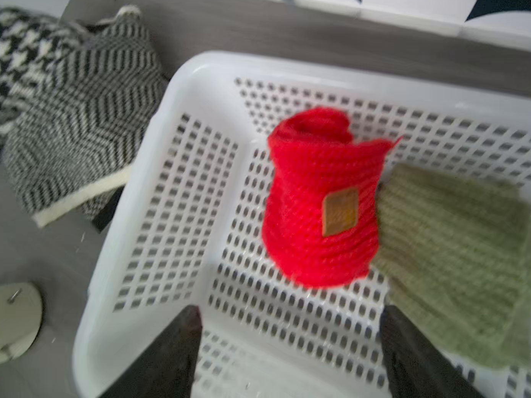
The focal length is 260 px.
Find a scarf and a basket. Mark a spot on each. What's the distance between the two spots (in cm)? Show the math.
Scarf: pixel (318, 198), depth ≈ 18.7 cm
Basket: pixel (133, 257), depth ≈ 20.5 cm
Difference across the image ≈ 15.4 cm
Depth difference = 20.5 - 18.7 = 1.8 cm
Distance = √(difference across the image² + depth difference²) = √(15.4² + 1.8²) = 15.5 cm
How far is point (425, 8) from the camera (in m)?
0.30
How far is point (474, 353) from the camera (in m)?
0.18
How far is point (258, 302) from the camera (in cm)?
27.2
